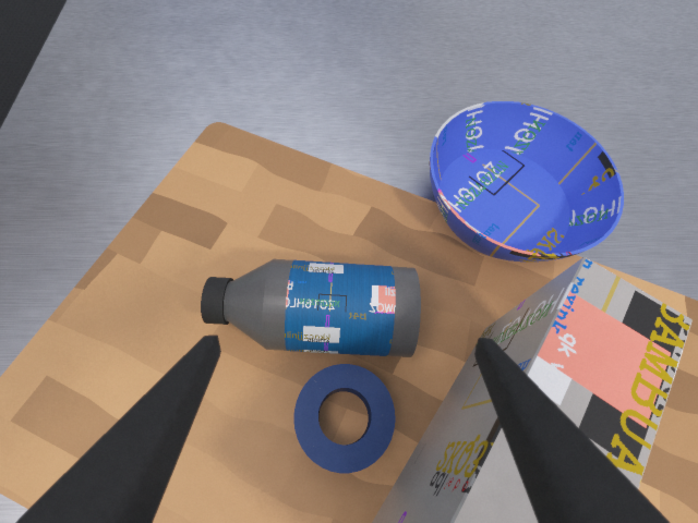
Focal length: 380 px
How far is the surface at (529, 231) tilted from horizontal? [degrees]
0°
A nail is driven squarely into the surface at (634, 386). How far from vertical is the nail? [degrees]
0°
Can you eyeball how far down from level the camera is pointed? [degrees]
64°
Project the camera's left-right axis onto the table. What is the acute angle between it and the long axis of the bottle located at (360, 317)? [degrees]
2°
